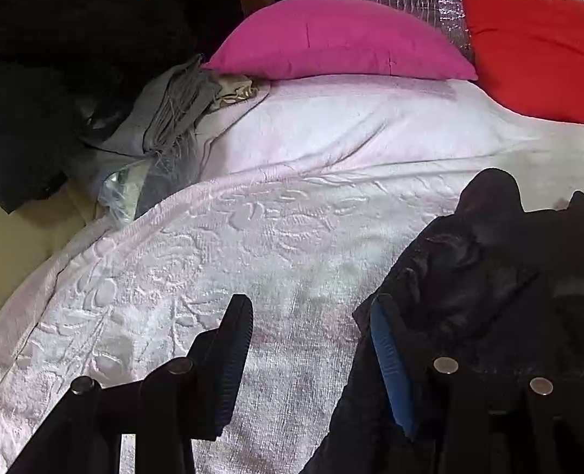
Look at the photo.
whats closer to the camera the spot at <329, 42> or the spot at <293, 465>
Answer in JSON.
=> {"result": "spot at <293, 465>"}
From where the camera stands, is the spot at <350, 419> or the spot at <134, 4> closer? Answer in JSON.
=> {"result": "spot at <350, 419>"}
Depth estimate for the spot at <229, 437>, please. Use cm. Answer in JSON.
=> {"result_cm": 18.4}
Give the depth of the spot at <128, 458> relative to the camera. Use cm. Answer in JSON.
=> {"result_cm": 17.5}
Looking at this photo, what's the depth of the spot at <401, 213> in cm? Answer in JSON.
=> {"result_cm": 32.8}
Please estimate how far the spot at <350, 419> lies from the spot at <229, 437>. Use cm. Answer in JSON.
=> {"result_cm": 9.9}
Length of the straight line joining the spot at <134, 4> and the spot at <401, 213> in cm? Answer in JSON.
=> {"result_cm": 51.3}
